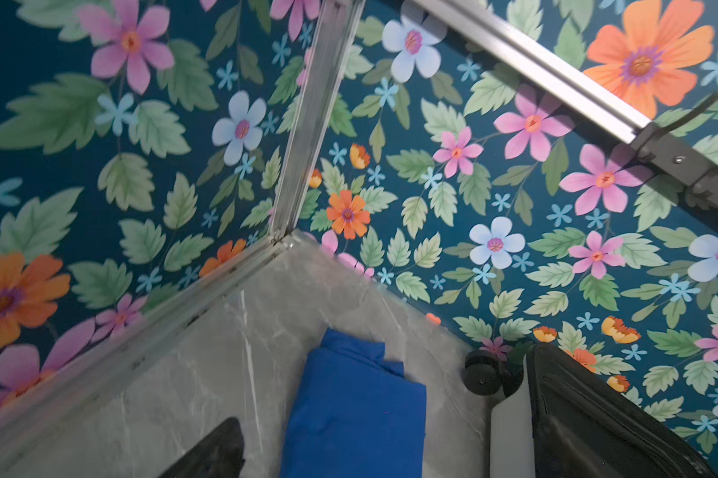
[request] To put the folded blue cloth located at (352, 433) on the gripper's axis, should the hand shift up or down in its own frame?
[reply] Down.
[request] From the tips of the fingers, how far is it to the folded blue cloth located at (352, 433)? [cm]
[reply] Approximately 29.3 centimetres.
